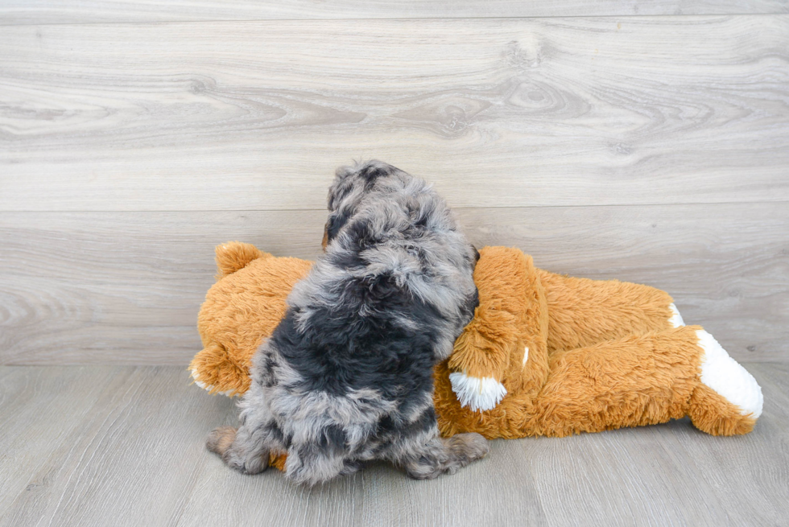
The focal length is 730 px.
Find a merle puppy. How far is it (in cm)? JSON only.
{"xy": [362, 339], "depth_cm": 59.5}
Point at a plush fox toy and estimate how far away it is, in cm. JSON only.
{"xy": [515, 351], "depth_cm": 67.9}
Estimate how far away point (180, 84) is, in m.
0.78
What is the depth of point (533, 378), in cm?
69.9
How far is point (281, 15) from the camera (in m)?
0.76
